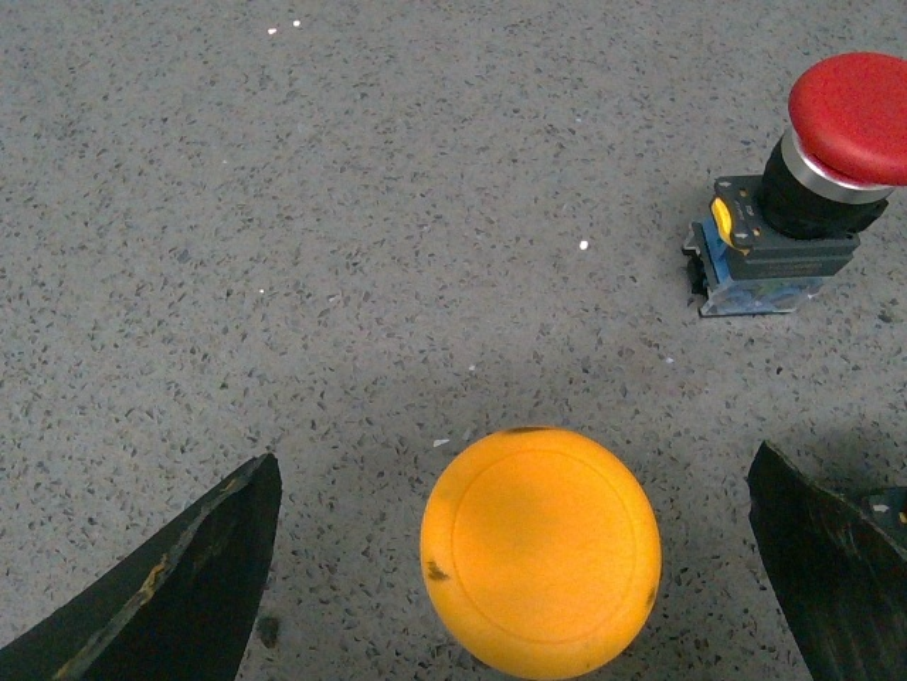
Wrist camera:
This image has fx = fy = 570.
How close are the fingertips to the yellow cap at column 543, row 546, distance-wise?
Something like 1.8 cm.

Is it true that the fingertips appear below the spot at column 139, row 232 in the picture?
Yes.

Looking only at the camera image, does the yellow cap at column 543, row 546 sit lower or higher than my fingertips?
In the camera image, the yellow cap at column 543, row 546 appears lower than the fingertips.

